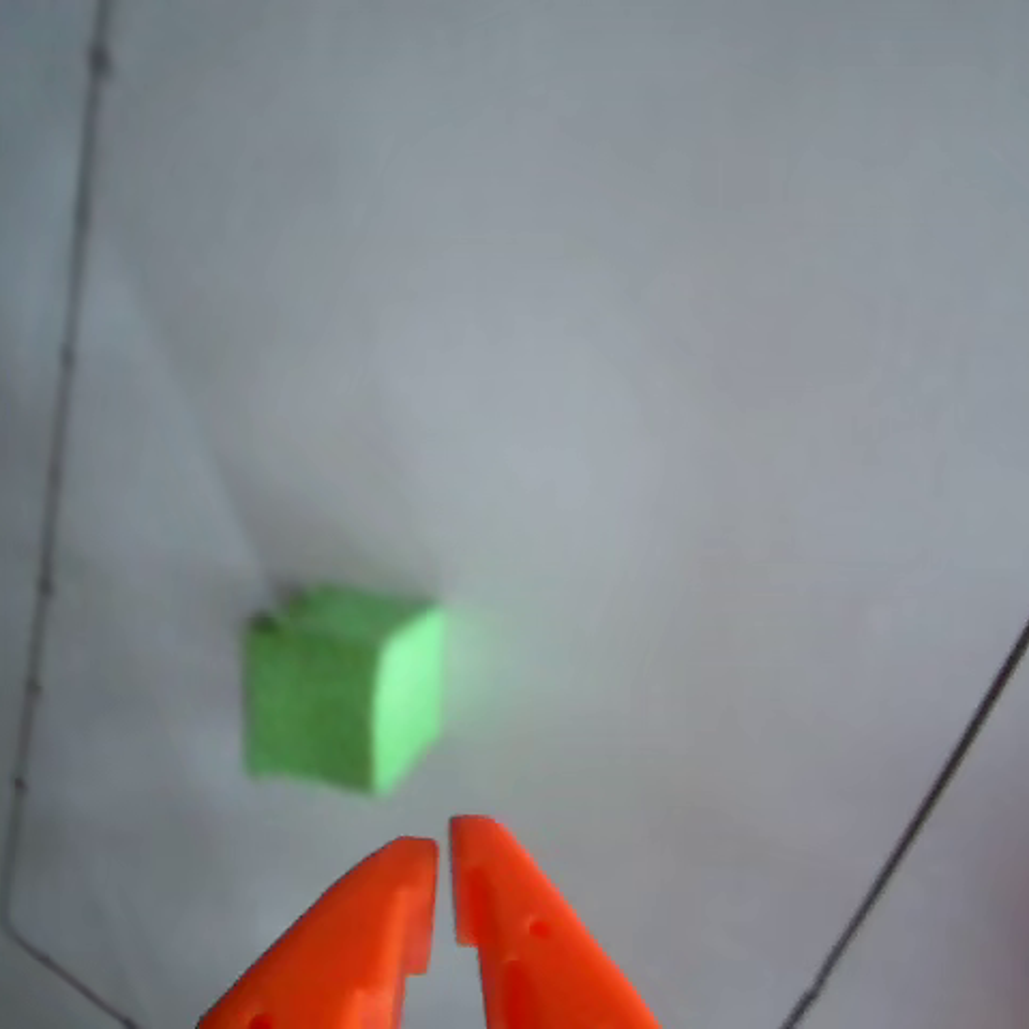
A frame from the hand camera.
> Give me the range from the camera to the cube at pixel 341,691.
15.0 cm
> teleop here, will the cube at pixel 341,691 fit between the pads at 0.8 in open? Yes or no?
No
